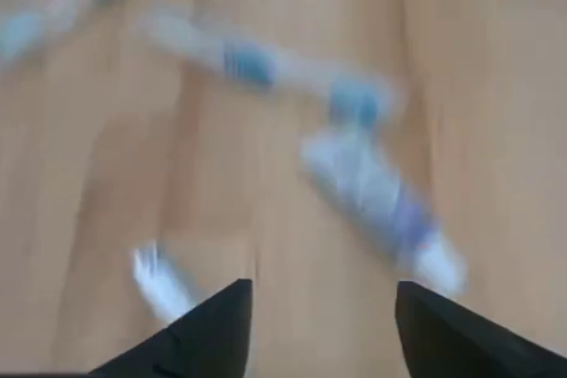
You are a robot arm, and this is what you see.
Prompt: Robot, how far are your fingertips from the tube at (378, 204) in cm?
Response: 8.4 centimeters, roughly.

